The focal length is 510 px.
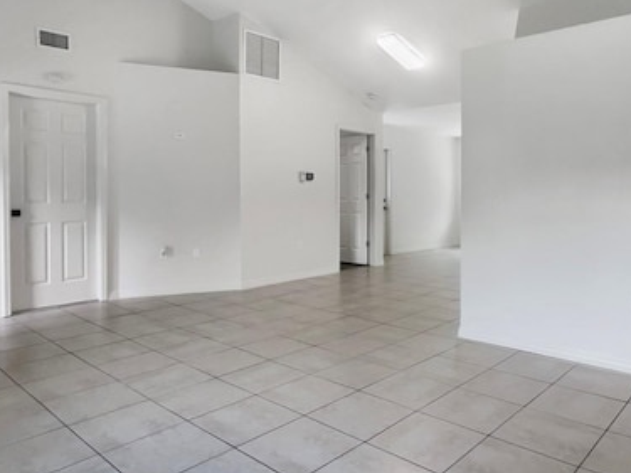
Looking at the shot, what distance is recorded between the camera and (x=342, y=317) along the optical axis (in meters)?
4.85

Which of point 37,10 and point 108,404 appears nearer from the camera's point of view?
point 108,404

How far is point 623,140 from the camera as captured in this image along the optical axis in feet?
10.4

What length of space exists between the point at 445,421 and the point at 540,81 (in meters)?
2.48

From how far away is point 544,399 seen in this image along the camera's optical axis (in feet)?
8.72

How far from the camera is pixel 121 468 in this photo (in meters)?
2.15

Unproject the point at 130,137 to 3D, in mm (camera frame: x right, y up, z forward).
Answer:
(-1896, 1000, 5894)

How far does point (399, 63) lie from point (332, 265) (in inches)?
113

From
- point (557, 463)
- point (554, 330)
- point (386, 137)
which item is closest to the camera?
point (557, 463)

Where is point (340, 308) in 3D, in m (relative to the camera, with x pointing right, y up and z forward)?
(0.28, -0.76, 5.22)

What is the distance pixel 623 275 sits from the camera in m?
3.12

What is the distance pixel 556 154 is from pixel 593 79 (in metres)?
0.51

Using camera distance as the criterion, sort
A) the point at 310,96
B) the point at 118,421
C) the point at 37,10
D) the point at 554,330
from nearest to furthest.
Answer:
1. the point at 118,421
2. the point at 554,330
3. the point at 37,10
4. the point at 310,96

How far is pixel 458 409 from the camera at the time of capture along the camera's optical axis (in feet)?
8.45

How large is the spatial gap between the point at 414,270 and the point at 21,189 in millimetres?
5083

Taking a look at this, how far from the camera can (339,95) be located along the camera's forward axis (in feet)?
24.5

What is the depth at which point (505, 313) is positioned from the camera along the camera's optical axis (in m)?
3.73

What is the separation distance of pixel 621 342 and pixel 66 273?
5.22 m

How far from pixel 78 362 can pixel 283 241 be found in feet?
11.6

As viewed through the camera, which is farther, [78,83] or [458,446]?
[78,83]

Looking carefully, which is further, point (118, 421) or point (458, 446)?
point (118, 421)

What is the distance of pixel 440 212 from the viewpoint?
36.5 ft

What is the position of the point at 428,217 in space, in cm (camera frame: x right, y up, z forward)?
(245, 37, 1082)
